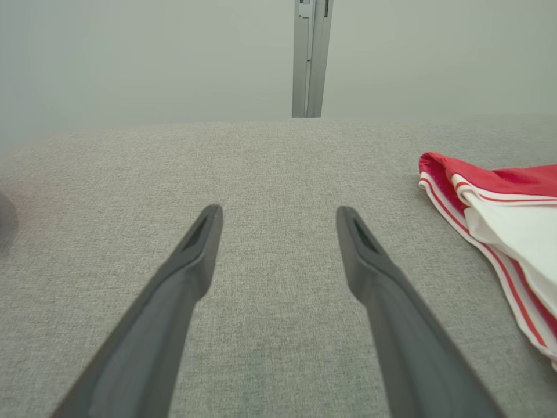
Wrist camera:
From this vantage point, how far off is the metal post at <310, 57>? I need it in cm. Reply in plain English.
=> Somewhere near 65.2 centimeters.
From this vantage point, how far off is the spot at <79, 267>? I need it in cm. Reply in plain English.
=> Somewhere near 19.8 centimeters.
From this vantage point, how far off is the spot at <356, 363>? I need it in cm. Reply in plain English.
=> Somewhere near 15.7 centimeters.
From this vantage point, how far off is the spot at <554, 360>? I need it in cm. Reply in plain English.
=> Somewhere near 15.0 centimeters.
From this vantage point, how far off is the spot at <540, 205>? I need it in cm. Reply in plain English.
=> Somewhere near 22.0 centimeters.
